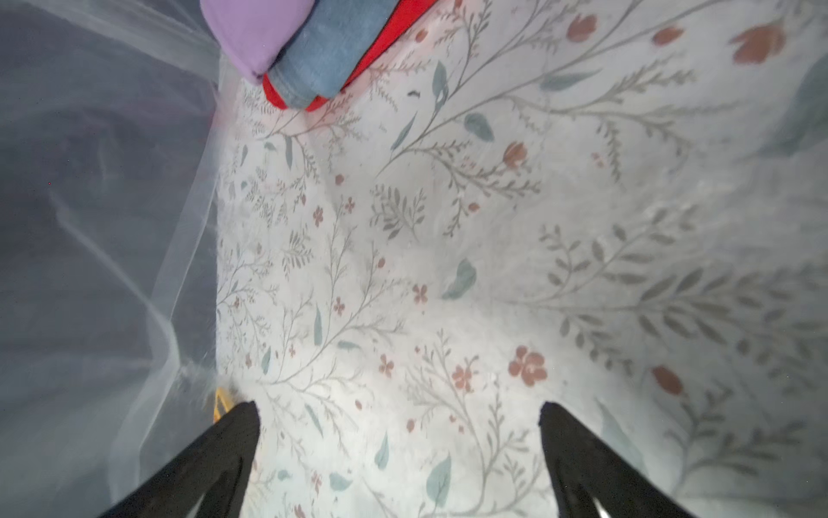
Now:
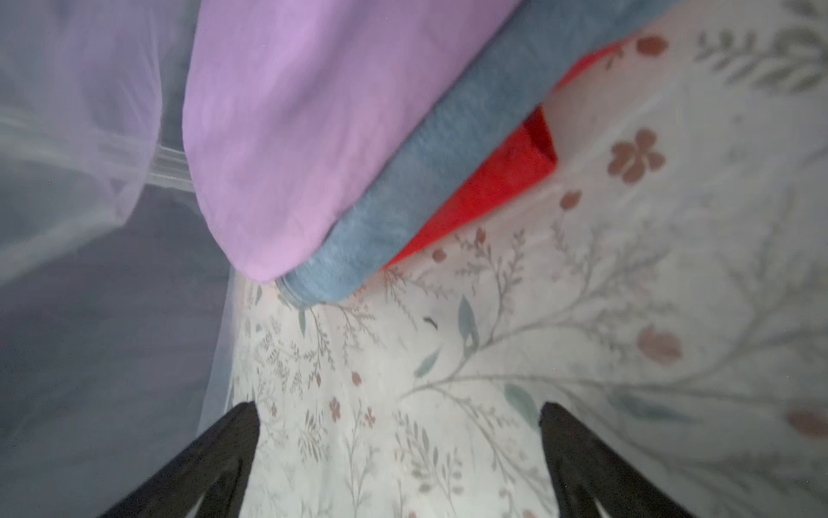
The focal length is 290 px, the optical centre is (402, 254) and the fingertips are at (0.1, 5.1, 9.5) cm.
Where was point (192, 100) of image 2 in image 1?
out of view
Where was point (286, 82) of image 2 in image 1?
out of view
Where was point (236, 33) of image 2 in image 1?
out of view
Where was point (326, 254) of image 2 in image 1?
[319, 19]
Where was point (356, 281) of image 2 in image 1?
[346, 57]
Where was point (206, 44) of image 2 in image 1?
out of view
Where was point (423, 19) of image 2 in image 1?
out of view
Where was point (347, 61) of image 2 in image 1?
out of view
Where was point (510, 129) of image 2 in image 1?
out of view
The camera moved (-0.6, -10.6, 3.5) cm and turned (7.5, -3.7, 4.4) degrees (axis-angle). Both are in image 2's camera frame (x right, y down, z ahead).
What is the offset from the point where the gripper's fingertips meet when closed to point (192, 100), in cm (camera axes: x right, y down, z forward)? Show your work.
Same point in image 1: out of view, so can't triangulate
Depth by eye ≈ 18.2 cm
Right of the camera ≈ -13.2 cm
Down from the camera ≈ -9.0 cm
From the fingertips = (right, down, depth) - fingertips = (-13.2, -9.0, 18.2) - (0.1, 5.1, 9.5) = (-13.3, -14.1, 8.7) cm
Would the fingertips close on that exact spot? no
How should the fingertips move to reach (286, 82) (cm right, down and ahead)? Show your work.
Same point in image 1: out of view, so can't triangulate
Depth by eye ≈ 11.1 cm
Right of the camera ≈ -4.4 cm
Down from the camera ≈ -6.2 cm
From the fingertips = (right, down, depth) - fingertips = (-4.4, -6.2, 11.1) - (0.1, 5.1, 9.5) = (-4.5, -11.3, 1.6) cm
Would the fingertips close on that exact spot? no
